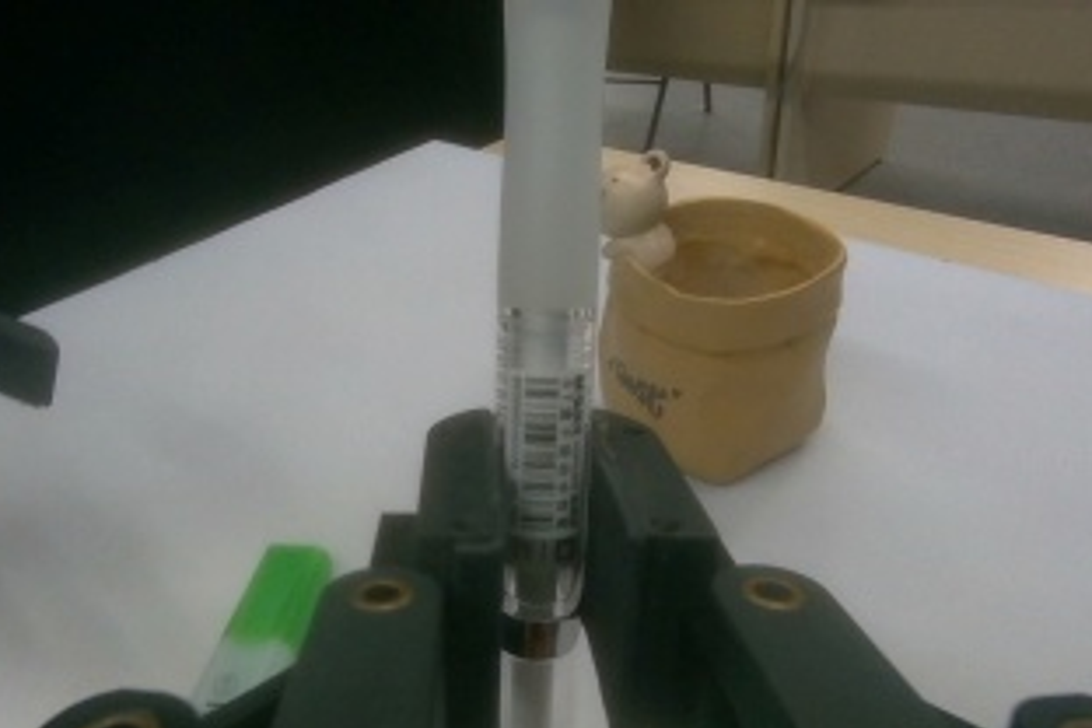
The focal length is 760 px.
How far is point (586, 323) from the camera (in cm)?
8.6
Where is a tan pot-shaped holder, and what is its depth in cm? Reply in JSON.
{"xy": [719, 323], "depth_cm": 23.3}
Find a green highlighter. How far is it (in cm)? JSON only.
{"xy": [264, 631], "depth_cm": 23.3}
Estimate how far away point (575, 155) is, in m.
0.079
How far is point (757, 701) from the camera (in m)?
0.060
